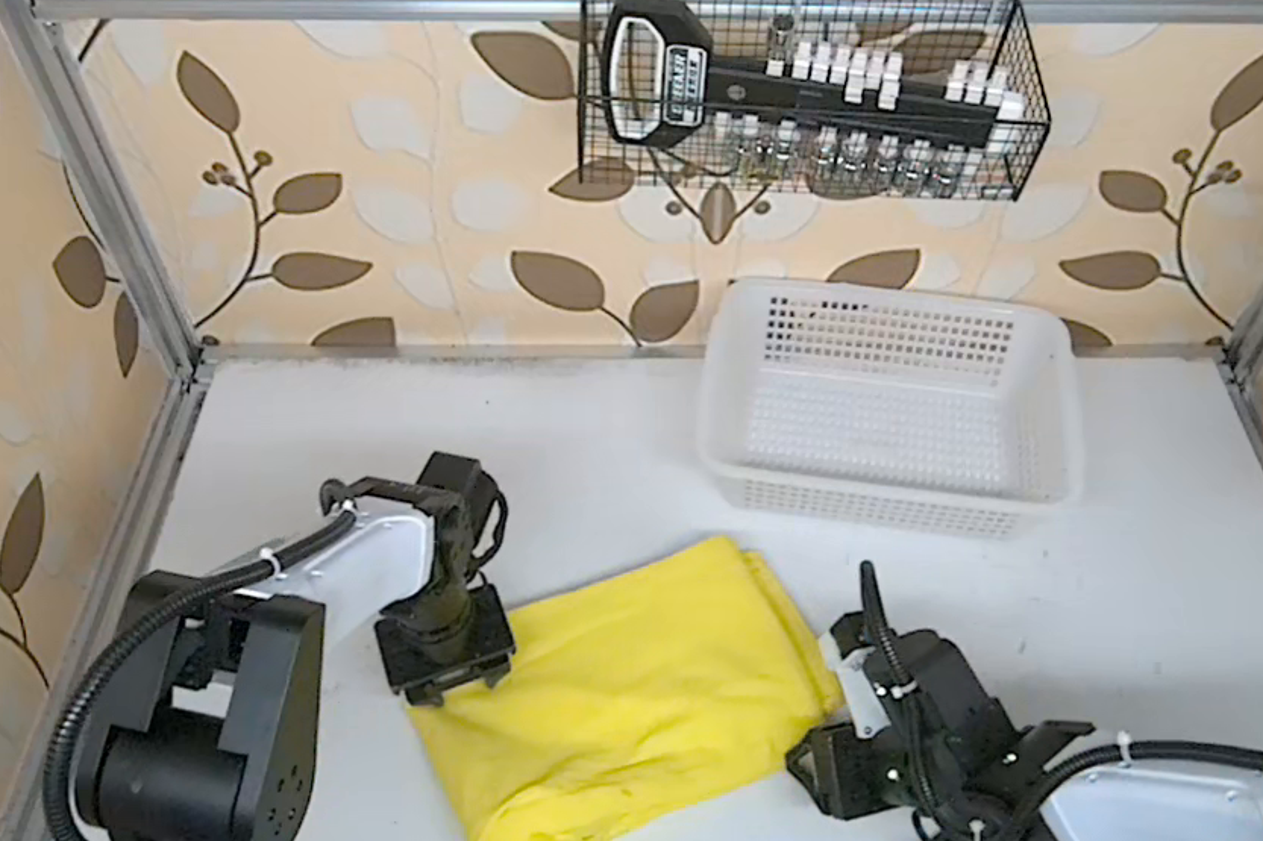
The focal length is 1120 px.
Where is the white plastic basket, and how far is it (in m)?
(857, 402), 1.183 m
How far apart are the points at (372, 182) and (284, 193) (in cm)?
8.9
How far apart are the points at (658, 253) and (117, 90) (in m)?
0.530
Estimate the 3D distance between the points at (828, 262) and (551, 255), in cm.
29.4
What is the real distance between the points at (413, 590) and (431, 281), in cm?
56.8
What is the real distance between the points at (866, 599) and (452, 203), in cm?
61.4
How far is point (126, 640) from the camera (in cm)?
47.7
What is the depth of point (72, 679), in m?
1.035
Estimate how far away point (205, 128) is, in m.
1.054
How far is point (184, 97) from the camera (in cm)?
103.4
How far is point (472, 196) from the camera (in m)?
1.103
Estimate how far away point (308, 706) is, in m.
0.539
